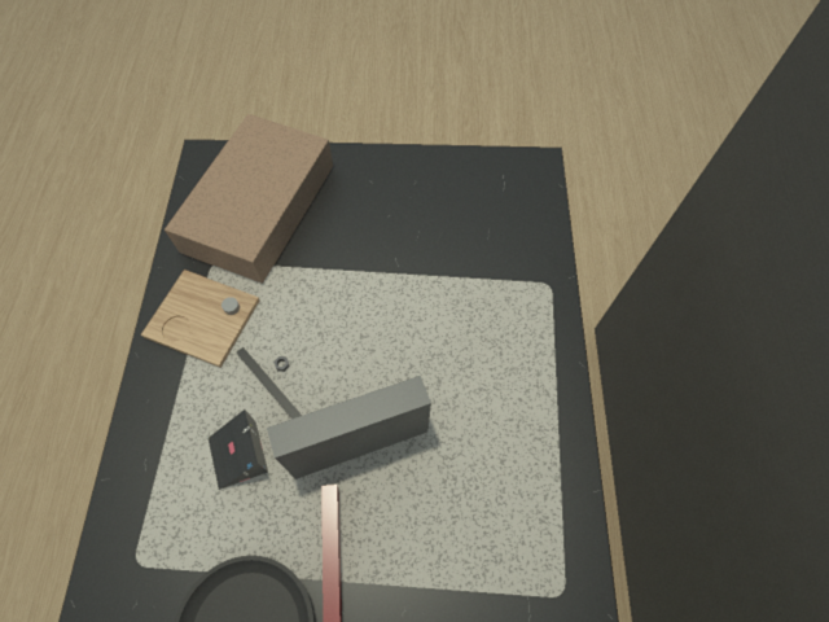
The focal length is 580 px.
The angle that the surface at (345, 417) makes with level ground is 0 deg.
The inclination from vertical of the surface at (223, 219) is 90 deg.
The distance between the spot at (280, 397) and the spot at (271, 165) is 31.1 cm.
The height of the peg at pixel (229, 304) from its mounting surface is 1.1 cm.
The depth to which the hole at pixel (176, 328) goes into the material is 0.3 cm.
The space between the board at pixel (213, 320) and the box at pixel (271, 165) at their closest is 2.2 cm.
